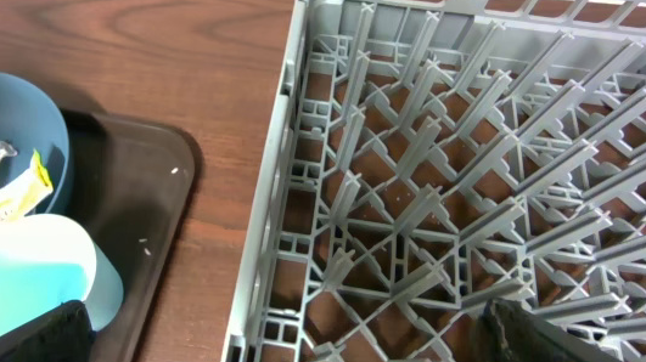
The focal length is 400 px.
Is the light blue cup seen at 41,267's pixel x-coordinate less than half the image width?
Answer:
yes
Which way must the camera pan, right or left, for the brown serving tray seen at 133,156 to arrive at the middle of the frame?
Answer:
left
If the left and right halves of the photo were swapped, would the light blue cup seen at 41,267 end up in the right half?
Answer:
yes
